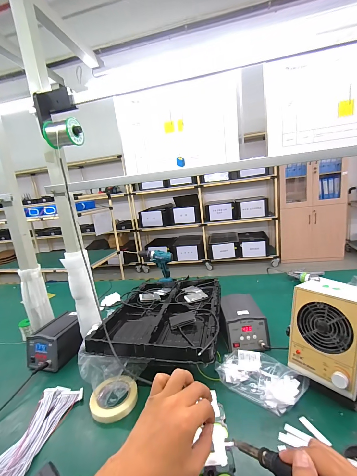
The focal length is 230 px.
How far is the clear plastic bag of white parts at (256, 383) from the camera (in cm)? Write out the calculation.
Edges: (223, 357), (299, 399)
Real size ≈ 22.6 cm
Apparent size = √((299 - 223)² + (399 - 357)²) = 87 px
Depth = focal length · real size / apparent size = 230 · 22.6 / 87 = 59.7 cm
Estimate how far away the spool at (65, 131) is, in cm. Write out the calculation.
Edges: (42, 134), (84, 134)
Real size ≈ 11.4 cm
Apparent size = 84 - 42 = 42 px
Depth = focal length · real size / apparent size = 230 · 11.4 / 42 = 62.4 cm
